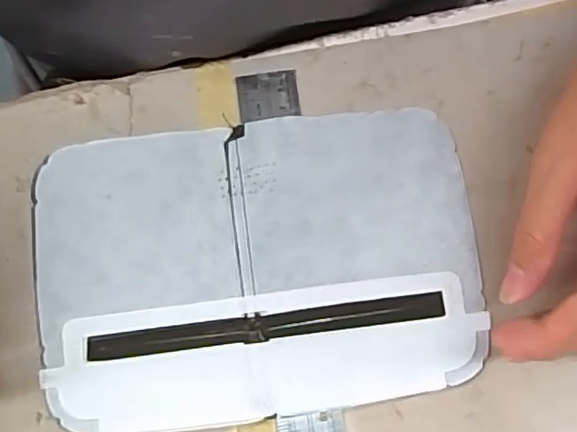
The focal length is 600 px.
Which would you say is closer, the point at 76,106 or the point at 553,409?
the point at 553,409

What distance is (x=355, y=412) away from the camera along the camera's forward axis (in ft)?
0.86

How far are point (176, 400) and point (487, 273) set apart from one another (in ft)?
0.49

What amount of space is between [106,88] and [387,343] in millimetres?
178

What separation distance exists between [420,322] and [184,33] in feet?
0.55

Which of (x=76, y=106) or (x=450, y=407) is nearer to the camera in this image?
(x=450, y=407)

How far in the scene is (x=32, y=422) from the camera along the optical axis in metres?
0.27

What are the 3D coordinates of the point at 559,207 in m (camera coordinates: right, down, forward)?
(0.106, -0.003, 0.228)

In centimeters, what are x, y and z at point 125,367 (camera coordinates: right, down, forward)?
(-7.1, 6.7, 26.6)

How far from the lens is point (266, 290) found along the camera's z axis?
27.2 centimetres

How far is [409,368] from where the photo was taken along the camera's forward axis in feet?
0.86

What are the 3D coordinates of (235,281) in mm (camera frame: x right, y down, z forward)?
(-24, 30, 273)

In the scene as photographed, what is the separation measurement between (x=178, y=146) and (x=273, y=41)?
6.9 centimetres

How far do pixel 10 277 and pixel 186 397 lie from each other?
97 millimetres

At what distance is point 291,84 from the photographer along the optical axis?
29.2 cm

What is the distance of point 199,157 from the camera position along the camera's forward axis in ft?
0.94

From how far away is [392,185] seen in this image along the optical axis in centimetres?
28.1

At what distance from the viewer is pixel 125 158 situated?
0.29m

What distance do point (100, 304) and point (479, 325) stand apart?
170 mm

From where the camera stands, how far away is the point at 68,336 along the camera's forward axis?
0.888 ft
